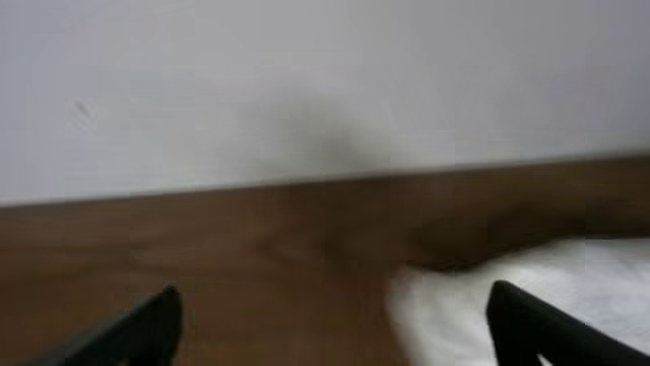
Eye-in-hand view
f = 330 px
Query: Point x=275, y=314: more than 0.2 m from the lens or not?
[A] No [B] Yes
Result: B
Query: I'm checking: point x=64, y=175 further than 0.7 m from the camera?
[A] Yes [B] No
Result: B
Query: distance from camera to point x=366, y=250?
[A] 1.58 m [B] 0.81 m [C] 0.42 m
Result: C
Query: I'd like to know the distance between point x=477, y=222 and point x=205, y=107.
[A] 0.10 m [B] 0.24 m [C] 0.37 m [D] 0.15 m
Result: C
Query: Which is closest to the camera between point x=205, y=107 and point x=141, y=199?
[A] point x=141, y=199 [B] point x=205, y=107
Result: B
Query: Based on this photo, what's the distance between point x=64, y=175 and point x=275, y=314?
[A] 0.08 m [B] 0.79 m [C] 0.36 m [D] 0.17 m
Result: C
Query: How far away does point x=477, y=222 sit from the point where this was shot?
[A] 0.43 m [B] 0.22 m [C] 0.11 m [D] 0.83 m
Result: A
